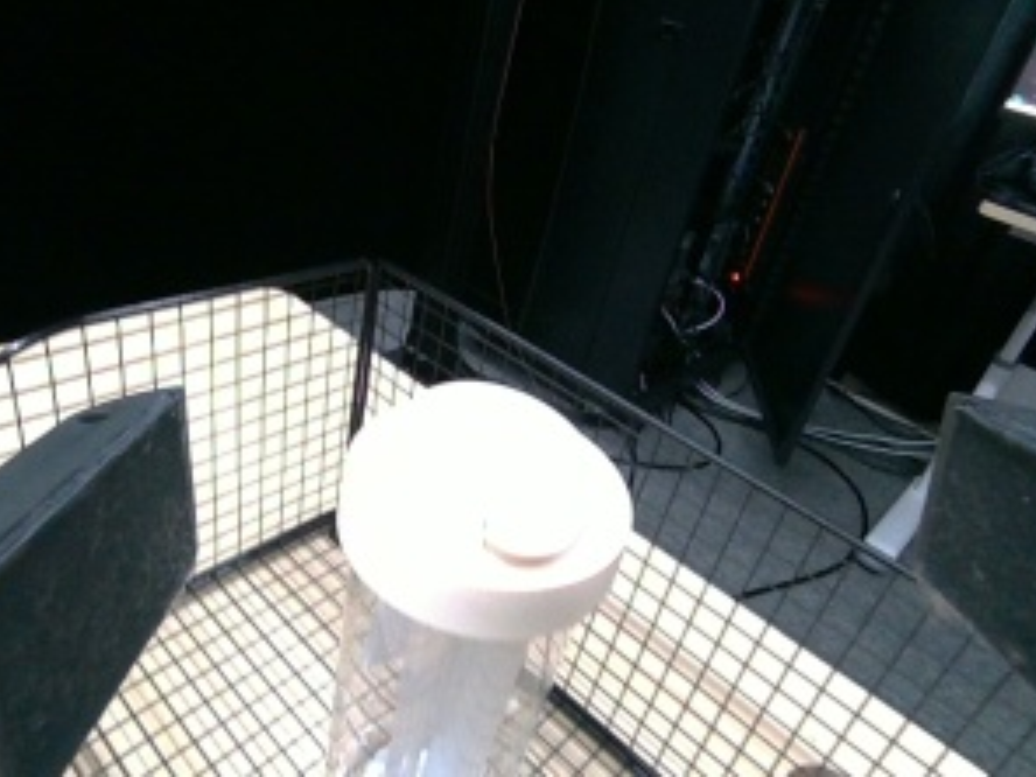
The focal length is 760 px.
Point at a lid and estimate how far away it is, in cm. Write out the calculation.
Position in the image: (488, 512)
Endpoints: (344, 465), (616, 556)
Size in the image = sqrt((616 - 344)^2 + (556 - 465)^2) = 287 px
Physical size: about 7.9 cm
Distance from the camera = focal length * physical size / size in the image = 760 * 7.9 / 287 = 20.9 cm
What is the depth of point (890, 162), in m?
1.436
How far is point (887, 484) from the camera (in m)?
1.854
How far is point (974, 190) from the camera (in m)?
1.524
